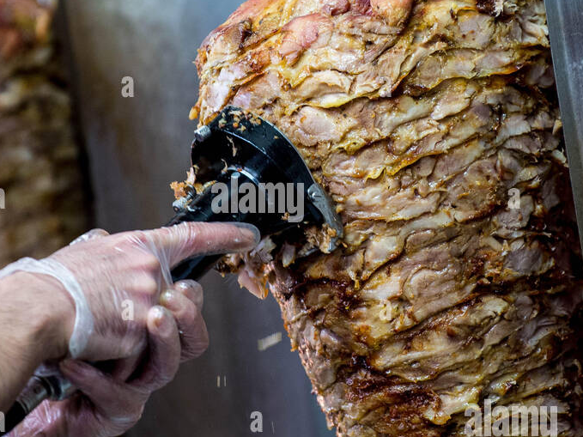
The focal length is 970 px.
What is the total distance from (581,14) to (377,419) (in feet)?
1.52

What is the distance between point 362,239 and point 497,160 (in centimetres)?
16

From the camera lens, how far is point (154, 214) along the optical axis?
164 centimetres

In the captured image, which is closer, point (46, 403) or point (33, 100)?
point (46, 403)

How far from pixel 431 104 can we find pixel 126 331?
38 cm

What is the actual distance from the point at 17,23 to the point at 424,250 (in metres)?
1.04

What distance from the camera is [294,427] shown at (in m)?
1.55

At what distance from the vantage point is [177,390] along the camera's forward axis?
65.7 inches

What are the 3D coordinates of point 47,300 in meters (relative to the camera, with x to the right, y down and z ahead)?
(-0.22, 0.07, 0.88)

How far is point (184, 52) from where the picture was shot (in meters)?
1.58

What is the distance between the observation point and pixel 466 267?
1.00 m

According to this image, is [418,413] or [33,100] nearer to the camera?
[418,413]

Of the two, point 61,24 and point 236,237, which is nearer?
point 236,237

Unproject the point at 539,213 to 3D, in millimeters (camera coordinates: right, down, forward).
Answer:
(257, -5, 1017)

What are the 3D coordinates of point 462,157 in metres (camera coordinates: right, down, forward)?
(0.17, -0.06, 0.98)

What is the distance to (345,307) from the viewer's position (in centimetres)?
102

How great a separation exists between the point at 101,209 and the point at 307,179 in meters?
0.85

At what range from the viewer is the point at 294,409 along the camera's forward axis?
5.08 ft

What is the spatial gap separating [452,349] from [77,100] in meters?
1.00

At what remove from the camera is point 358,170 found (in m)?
0.98

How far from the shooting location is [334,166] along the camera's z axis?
3.25ft
